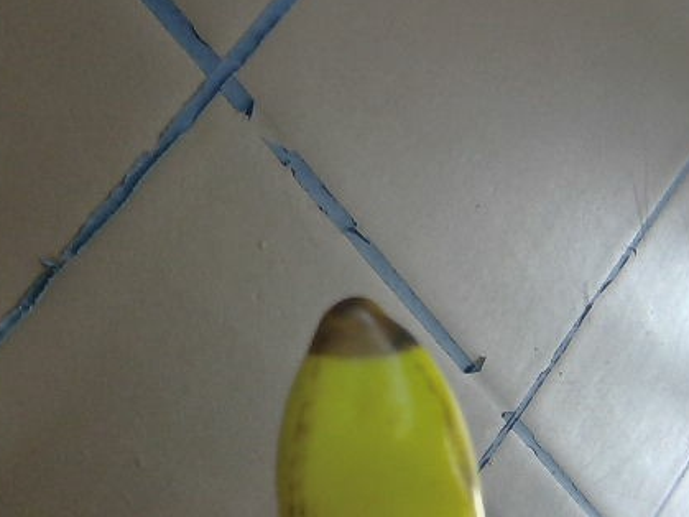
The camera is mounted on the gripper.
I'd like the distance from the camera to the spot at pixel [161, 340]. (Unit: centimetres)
37.0 cm

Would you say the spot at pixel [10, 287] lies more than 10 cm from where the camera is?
yep

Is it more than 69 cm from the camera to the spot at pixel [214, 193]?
nope

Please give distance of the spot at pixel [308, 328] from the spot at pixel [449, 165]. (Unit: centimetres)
13.1 cm

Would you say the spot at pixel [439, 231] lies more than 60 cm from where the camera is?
nope

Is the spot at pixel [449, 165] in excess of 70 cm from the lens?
nope

